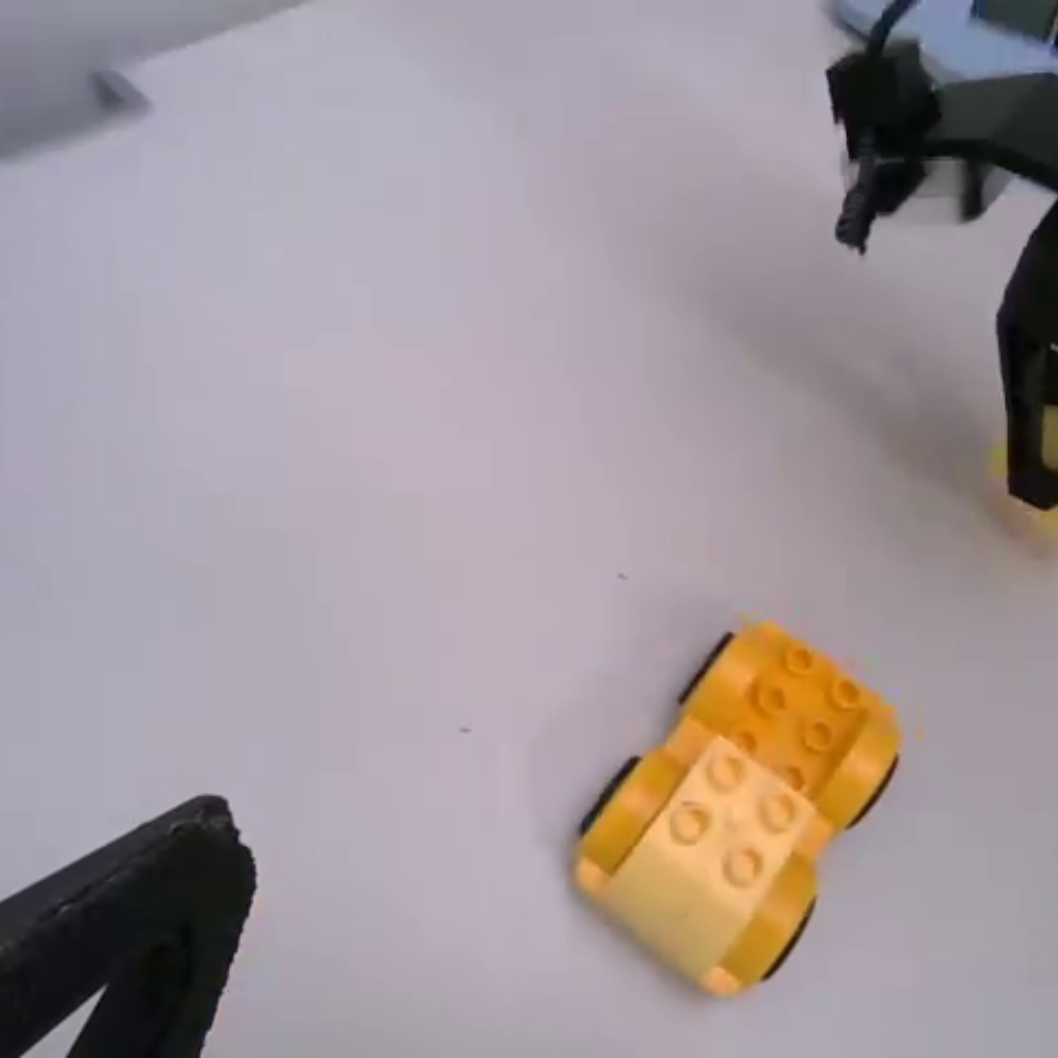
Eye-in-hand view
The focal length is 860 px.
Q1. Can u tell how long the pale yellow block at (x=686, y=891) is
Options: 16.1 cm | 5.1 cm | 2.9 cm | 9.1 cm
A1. 5.1 cm

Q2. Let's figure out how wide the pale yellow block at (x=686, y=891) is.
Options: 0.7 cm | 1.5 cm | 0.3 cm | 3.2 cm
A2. 3.2 cm

